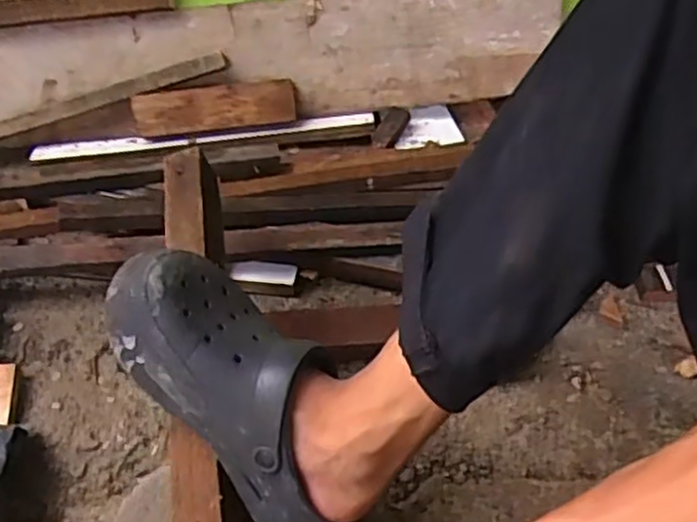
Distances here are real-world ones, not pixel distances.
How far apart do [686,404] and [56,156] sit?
890 millimetres

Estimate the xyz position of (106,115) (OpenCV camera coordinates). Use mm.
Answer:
(-343, -206, 1021)

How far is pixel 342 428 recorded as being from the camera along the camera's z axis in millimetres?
525

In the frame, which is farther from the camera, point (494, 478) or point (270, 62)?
point (270, 62)

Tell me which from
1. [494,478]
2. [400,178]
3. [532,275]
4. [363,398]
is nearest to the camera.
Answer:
[532,275]

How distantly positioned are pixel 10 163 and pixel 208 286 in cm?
65.7

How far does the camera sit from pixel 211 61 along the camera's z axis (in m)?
1.003

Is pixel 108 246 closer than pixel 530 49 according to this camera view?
Yes

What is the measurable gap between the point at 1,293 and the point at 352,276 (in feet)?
1.444

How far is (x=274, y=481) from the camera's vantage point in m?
0.542

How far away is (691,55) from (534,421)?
511 mm

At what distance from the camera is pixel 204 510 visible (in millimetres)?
543

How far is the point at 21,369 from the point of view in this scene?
2.723 feet

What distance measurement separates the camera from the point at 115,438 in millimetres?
790

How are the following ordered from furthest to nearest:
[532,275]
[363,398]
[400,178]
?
[400,178] → [363,398] → [532,275]

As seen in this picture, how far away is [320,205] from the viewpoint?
3.030 ft

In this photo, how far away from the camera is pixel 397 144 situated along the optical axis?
1.046 m

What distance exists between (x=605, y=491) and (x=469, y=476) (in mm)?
460

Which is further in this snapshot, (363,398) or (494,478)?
(494,478)

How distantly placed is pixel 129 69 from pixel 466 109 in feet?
1.612

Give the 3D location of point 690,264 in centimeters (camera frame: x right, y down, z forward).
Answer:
(19.3, 0.2, 42.3)

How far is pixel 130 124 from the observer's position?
3.376 ft

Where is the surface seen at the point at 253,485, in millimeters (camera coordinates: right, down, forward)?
(-74, 174, 558)
